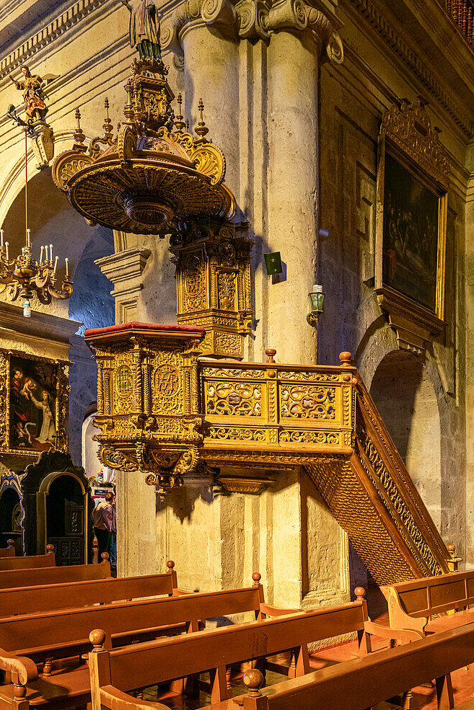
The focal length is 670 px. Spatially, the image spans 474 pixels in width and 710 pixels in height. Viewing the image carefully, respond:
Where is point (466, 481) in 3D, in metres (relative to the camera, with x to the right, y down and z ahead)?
(3.92, 2.17, 11.40)

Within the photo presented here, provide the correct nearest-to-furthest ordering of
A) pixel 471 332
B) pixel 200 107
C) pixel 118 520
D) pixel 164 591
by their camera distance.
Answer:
pixel 164 591 → pixel 200 107 → pixel 118 520 → pixel 471 332

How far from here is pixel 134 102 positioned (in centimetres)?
615

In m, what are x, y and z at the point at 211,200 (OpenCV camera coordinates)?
(-0.25, -1.47, 6.34)

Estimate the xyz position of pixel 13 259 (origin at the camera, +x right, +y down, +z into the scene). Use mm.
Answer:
(-3138, -1345, 9420)

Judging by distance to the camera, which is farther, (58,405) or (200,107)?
(58,405)

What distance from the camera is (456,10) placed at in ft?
35.9

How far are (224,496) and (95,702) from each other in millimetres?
3347

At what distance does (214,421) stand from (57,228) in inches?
255

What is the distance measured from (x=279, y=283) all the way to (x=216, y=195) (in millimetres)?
1093

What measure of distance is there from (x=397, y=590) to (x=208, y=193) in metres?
3.80

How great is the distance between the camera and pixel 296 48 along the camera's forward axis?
275 inches

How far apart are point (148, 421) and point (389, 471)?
2352mm

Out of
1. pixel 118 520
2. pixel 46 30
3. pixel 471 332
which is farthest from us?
pixel 471 332

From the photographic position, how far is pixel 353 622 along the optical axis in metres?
4.43

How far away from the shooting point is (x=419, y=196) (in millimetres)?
10051

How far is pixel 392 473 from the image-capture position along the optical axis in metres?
6.16

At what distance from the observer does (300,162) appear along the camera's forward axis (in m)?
6.81

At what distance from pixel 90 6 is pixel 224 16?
9.24 feet

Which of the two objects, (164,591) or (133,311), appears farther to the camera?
(133,311)

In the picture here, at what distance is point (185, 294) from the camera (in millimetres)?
6826

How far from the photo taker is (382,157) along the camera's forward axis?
29.7ft

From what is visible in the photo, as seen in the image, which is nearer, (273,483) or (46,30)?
(273,483)
